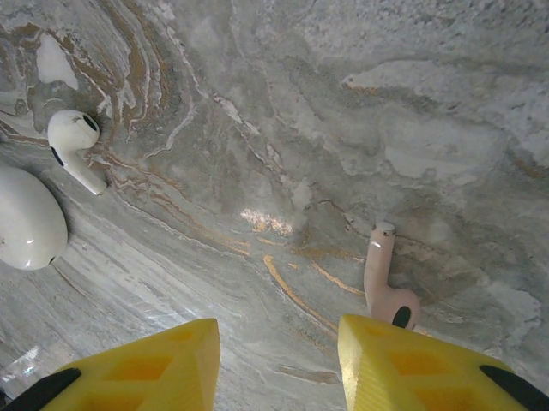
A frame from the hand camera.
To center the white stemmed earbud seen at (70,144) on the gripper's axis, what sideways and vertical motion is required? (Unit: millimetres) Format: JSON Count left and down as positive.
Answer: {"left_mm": 74, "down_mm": -41}
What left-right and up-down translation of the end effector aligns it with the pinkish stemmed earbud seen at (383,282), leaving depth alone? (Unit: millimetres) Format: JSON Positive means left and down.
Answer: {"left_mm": -29, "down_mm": -11}
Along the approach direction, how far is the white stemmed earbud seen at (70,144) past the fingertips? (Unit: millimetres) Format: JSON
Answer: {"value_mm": 48}
